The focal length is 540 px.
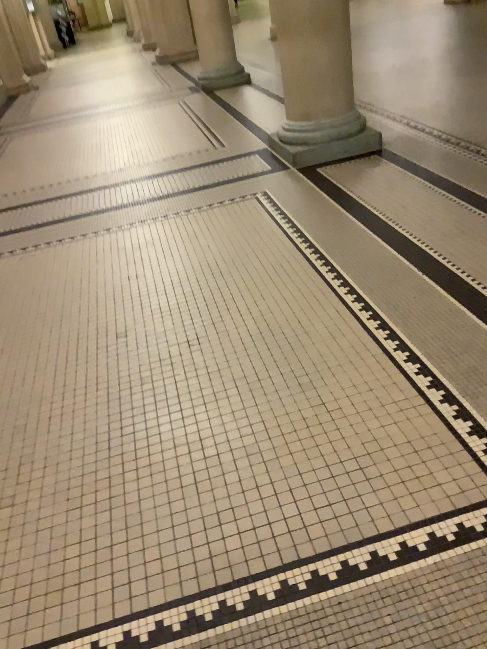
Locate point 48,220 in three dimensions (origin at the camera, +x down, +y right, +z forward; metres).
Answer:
(-0.75, -1.50, 4.14)

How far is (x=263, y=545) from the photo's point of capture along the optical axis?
1450mm

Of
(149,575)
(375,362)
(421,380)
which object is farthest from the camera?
(375,362)

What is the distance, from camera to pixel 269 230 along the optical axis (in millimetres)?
3270

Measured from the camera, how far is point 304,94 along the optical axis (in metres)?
4.09

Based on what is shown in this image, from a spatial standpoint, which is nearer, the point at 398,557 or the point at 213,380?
the point at 398,557

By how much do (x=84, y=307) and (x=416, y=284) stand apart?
1.68 metres

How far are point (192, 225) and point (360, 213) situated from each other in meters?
1.08

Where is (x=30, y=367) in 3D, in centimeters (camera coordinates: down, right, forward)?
(23, -96, 242)

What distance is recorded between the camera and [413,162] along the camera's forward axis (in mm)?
3918

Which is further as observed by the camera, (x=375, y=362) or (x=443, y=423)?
(x=375, y=362)

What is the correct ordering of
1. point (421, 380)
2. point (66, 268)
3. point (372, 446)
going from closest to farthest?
point (372, 446), point (421, 380), point (66, 268)

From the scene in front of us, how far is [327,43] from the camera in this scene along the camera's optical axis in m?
3.88

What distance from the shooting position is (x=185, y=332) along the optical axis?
244 centimetres

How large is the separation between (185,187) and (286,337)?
7.83 feet

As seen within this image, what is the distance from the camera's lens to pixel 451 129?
4.45m

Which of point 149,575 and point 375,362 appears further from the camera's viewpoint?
point 375,362

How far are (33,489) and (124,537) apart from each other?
0.42 metres

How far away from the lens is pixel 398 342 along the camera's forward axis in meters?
2.10

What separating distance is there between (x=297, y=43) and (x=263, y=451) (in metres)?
3.25

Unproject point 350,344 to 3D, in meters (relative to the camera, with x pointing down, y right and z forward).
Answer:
(0.11, 0.43, 2.15)

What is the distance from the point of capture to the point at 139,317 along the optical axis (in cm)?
264

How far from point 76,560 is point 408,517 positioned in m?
0.93
